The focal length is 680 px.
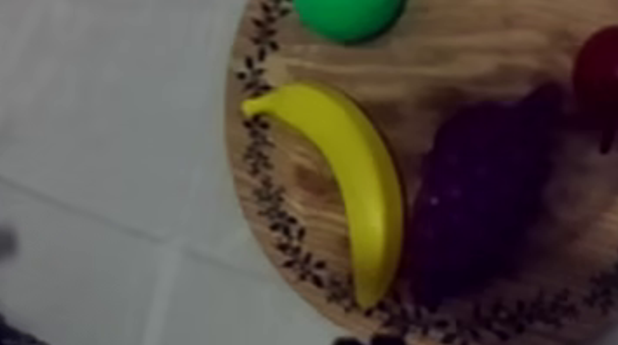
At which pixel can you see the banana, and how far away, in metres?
(342, 178), 0.366 metres

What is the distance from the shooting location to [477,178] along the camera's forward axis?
32.0 centimetres

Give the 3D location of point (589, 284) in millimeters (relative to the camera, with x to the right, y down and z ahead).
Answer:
(146, 58, 330)

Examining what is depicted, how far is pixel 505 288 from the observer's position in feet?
1.15

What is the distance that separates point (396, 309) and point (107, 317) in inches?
9.21

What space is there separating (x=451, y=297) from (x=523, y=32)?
153 mm

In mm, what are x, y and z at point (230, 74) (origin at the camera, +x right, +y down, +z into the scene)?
(-51, -64, 437)

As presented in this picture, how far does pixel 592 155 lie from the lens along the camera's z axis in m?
0.34

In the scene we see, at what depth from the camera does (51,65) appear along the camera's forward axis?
0.53 metres

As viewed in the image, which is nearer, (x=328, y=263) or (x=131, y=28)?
(x=328, y=263)

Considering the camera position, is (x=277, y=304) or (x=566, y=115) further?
(x=277, y=304)

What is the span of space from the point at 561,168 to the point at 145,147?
0.28 meters

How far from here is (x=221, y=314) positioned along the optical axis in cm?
43.9

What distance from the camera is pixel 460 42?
14.87 inches

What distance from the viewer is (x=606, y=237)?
329mm

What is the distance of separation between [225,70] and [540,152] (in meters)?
0.22

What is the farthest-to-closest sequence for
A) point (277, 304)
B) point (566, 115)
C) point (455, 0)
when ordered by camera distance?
1. point (277, 304)
2. point (455, 0)
3. point (566, 115)

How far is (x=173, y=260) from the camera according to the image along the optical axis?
1.510 ft
